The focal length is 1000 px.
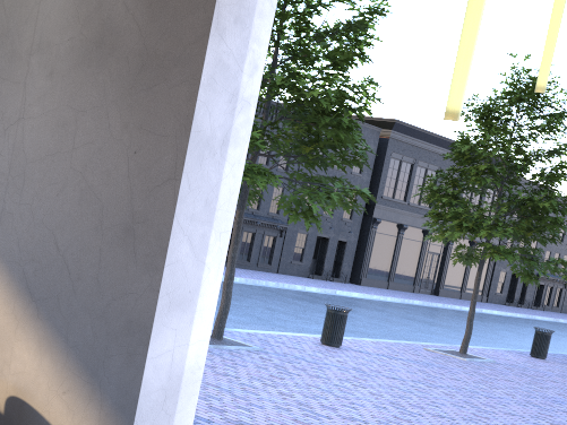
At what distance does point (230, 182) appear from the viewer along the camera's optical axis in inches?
234

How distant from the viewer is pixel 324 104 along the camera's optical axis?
48.7ft

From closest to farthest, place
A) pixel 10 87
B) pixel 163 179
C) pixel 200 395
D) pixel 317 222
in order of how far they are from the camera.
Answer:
1. pixel 163 179
2. pixel 10 87
3. pixel 200 395
4. pixel 317 222

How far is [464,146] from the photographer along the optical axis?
72.1 feet

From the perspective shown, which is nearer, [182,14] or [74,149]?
[182,14]

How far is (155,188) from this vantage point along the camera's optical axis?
5.75 m

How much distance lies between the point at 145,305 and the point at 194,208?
2.05 feet

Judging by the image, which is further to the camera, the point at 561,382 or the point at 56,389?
the point at 561,382

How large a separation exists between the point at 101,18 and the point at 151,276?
1.71 meters

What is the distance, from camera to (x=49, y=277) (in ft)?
20.5

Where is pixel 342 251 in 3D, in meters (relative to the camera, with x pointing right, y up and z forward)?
(2.71, -1.84, 47.26)

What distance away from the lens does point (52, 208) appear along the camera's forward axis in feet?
20.7

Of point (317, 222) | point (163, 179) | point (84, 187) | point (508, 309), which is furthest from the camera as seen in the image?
point (508, 309)

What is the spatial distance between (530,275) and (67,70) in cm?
1725

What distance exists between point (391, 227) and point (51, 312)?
4391cm

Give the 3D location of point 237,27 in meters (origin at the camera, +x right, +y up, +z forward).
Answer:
(-0.27, 1.05, 5.80)

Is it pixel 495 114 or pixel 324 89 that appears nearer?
pixel 324 89

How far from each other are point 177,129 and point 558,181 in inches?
681

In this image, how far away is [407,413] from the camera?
13380 millimetres

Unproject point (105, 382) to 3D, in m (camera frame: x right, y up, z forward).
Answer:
(-1.04, -1.00, 5.80)

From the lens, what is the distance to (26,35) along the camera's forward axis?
672 cm

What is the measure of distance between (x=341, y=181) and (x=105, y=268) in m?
11.7

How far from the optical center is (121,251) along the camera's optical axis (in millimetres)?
5860
